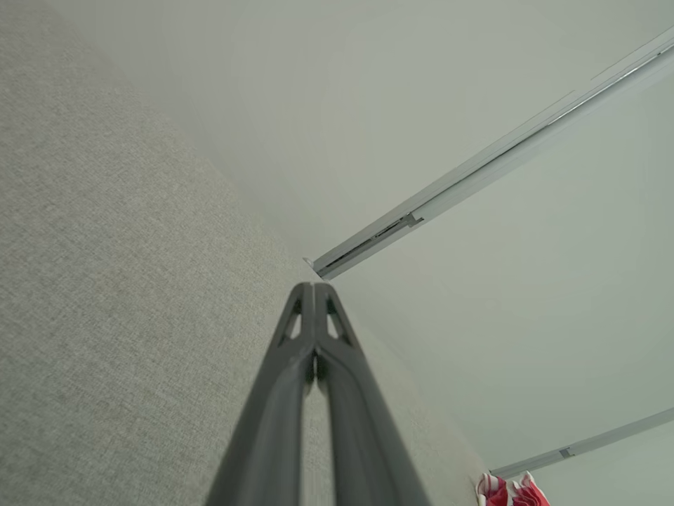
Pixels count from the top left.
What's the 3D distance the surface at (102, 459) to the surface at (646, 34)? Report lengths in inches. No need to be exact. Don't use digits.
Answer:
thirty-six inches
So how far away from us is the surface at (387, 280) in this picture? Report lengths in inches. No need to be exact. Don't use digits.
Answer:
thirty-three inches
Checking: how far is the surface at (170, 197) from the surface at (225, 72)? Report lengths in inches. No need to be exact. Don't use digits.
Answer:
eighteen inches
